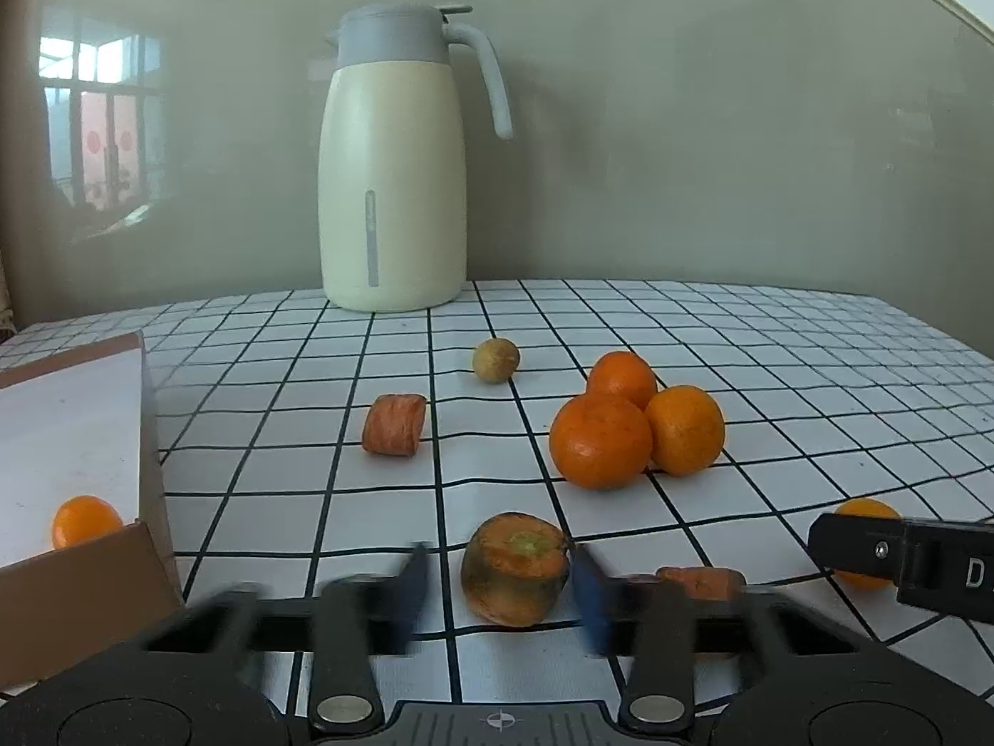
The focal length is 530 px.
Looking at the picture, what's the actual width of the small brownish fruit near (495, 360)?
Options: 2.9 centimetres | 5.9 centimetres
2.9 centimetres
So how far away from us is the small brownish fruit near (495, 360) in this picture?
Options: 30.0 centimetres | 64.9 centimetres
30.0 centimetres
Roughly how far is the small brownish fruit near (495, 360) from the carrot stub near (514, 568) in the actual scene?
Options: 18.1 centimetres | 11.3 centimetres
18.1 centimetres
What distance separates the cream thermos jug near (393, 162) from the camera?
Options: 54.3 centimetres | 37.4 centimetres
37.4 centimetres
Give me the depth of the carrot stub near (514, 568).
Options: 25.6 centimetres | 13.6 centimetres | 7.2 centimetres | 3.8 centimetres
13.6 centimetres
